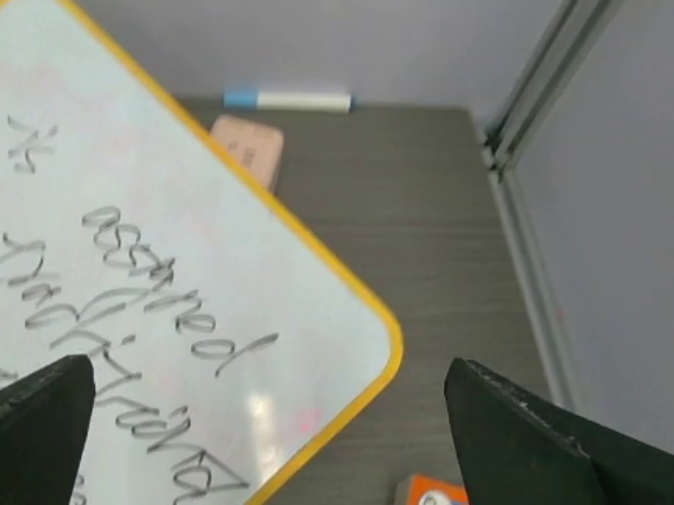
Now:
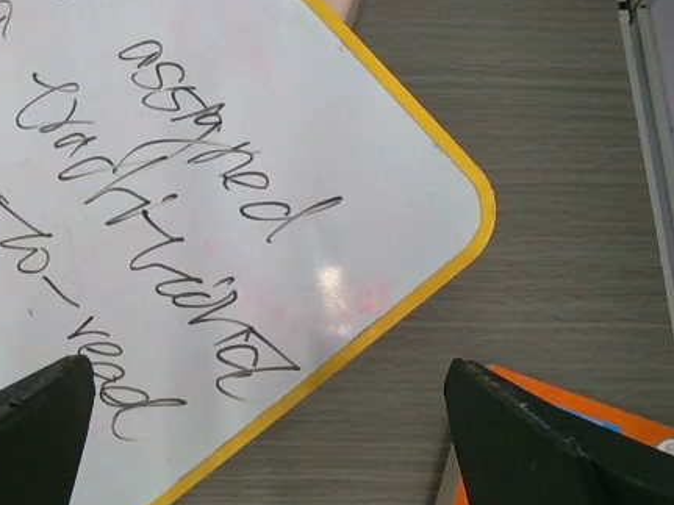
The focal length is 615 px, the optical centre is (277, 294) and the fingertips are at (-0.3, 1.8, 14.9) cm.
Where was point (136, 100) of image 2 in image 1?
[98, 257]
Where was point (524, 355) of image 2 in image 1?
[440, 465]
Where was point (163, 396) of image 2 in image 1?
out of view
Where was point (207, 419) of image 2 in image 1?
out of view
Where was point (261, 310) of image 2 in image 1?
[213, 435]
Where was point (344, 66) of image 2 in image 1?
[273, 229]
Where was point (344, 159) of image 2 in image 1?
[278, 304]
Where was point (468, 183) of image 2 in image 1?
[378, 318]
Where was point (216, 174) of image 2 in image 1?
[170, 318]
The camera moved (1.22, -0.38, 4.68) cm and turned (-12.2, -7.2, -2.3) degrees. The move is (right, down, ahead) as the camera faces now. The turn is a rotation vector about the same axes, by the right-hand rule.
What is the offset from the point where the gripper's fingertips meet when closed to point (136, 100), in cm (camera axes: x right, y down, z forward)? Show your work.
In image 1: (98, 257)
Lens distortion: small
With the camera's turn undone = (98, 257) rotated by (12.2, 7.2, 2.3) degrees = (179, 119)
Shift in x = 179 - 136 = 43 px
Pixels from centre = 179 - 277 = -98 px
Depth = (focal length * move right - pixels from centre * move ahead) / shift = (615 * 1.22 - (-98) * 4.68) / 43 = (750.3 - (-458.64)) / 43 = 1208.94 / 43 = 28.1 cm
Right of the camera = (x - centre x) * depth / focal length = (136 - 277) * 28.1 / 615 = -6.4 cm
Down from the camera = (y - centre y) * depth / focal length = (100 - 294) * 28.1 / 615 = -8.9 cm
From the fingertips = (right, down, depth) - fingertips = (-6.4, -8.9, 28.1) - (-0.3, 1.8, 14.9) = (-6.1, -10.7, 13.2) cm
Is that point where the fingertips would close? no
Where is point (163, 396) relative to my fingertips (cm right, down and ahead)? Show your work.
In image 1: out of view, so can't triangulate
Estimated depth ≈ 27.9 cm
Right of the camera = (x - centre x) * depth / focal length = (163 - 277) * 27.9 / 615 = -5.2 cm
Down from the camera = (y - centre y) * depth / focal length = (396 - 294) * 27.9 / 615 = 4.6 cm
From the fingertips = (right, down, depth) - fingertips = (-5.2, 4.6, 27.9) - (-0.3, 1.8, 14.9) = (-4.9, 2.8, 13.0) cm
Is that point where the fingertips would close? no
